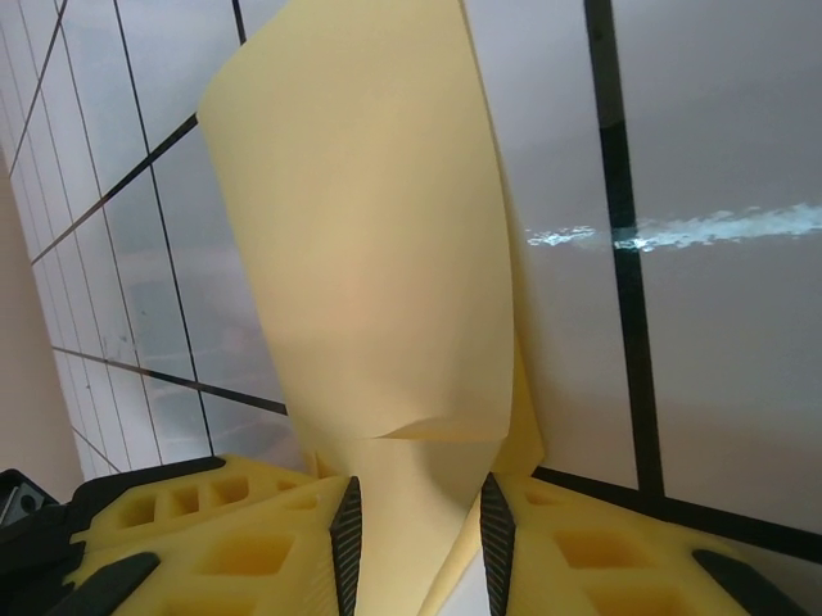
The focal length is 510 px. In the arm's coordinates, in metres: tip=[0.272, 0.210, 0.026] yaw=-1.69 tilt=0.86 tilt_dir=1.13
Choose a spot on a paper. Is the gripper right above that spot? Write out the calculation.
Paper: pixel (371, 258)
Spot straight below the gripper: (477, 470)
Error right in the image ≈ -0.029 m
Error up in the image ≈ 0.042 m
Image right, in the arm's axes = (cos(yaw), sin(yaw)) = (cos(-1.69), sin(-1.69)) = (-0.119, -0.993)
Image up, in the arm's axes = (-sin(yaw), cos(yaw)) = (0.993, -0.119)
Move = error right * image right + error up * image up = -0.029 * (-0.119, -0.993) + 0.042 * (0.993, -0.119) = (0.045, 0.024) m
New position = tip + move = (0.272, 0.210) + (0.045, 0.024) = (0.317, 0.234) m
Distance to move = sqrt(0.045^2 + 0.024^2) = 0.051 m
Lined up (within 0.02 m)? 0.051 >= 0.02, so no
